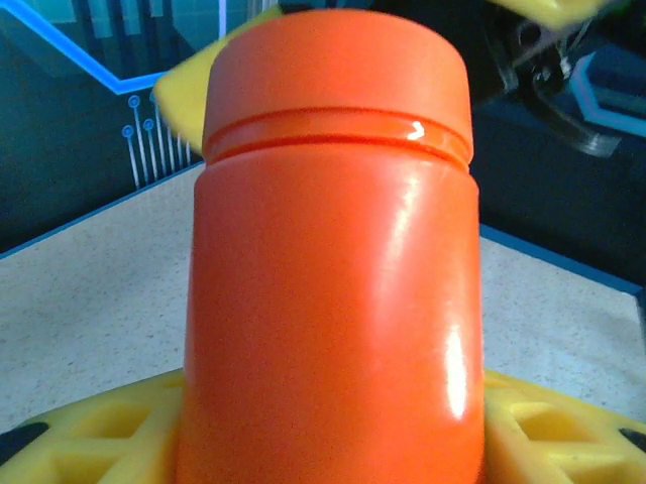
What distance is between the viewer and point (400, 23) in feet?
0.185

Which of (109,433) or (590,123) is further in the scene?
(590,123)

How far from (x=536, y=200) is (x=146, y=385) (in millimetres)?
660

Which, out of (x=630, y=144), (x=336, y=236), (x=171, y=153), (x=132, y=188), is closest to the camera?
(x=336, y=236)

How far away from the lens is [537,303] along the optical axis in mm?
519

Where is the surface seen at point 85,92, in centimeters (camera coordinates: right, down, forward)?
(-29.9, -18.8, 48.9)

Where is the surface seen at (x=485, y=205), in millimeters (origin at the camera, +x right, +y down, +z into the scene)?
(272, -61, 658)

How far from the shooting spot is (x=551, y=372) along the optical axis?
429 mm

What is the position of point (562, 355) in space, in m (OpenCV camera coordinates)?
(0.278, 0.132, 0.452)

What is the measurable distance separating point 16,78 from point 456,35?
1.614 ft

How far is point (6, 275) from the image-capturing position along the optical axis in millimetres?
433

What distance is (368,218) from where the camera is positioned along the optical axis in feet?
0.169

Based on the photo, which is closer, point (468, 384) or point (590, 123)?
point (468, 384)

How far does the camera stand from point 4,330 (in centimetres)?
37.8

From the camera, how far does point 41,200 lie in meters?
0.496

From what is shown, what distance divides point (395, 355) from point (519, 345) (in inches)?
18.57

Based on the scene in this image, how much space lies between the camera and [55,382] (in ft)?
1.131

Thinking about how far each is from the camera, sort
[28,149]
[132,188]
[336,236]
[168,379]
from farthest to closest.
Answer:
[132,188], [28,149], [168,379], [336,236]

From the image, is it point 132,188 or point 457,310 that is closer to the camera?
point 457,310

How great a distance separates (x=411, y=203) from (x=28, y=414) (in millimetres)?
397

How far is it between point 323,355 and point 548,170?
64.4 cm

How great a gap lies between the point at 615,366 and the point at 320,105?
54.6 cm

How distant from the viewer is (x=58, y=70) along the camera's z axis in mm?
452
